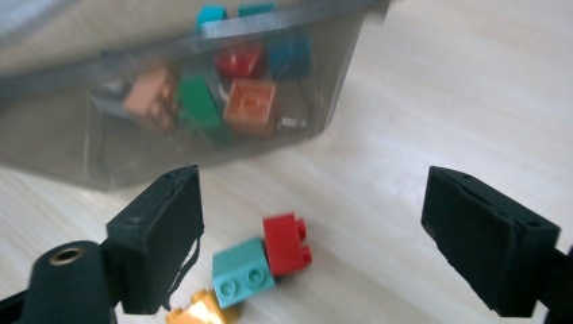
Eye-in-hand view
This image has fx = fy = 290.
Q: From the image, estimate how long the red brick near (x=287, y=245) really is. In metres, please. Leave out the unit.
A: 0.032
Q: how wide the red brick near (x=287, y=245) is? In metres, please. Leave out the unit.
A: 0.021
